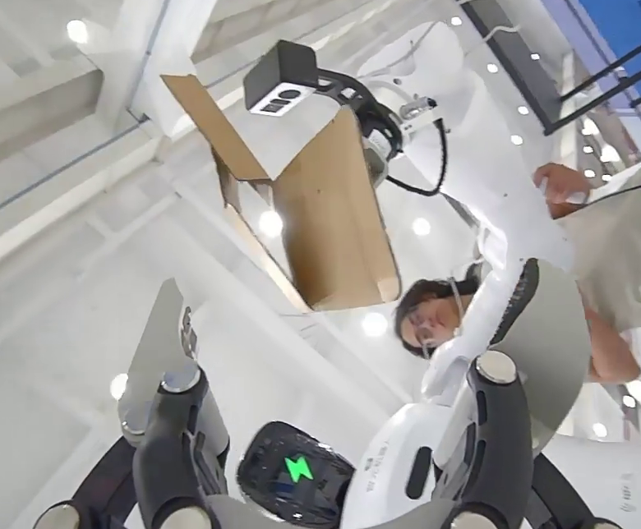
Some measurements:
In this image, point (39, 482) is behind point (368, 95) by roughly 2.38m.
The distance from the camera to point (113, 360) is 3.13m.
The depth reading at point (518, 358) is 0.09m.
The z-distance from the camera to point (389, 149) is 0.35m.
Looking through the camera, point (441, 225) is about 5.10m away.
